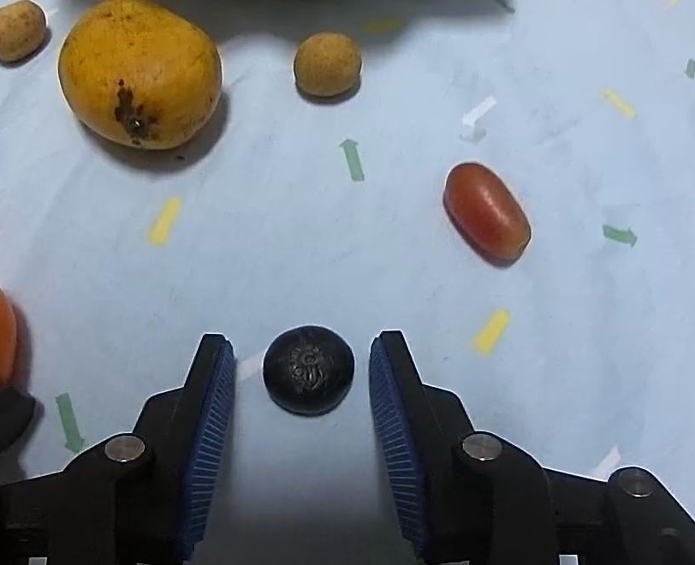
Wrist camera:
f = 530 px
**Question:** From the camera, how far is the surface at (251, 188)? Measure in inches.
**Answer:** About 6.0 inches.

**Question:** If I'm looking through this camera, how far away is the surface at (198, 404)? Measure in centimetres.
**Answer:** 9.5 centimetres or so.

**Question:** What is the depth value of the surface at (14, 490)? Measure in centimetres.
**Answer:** Around 6.9 centimetres.

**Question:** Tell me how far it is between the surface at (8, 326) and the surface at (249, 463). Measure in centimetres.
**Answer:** Approximately 6.9 centimetres.

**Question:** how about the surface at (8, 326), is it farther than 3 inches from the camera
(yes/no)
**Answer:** Yes.

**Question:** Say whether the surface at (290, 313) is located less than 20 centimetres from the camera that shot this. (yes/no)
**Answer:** Yes.

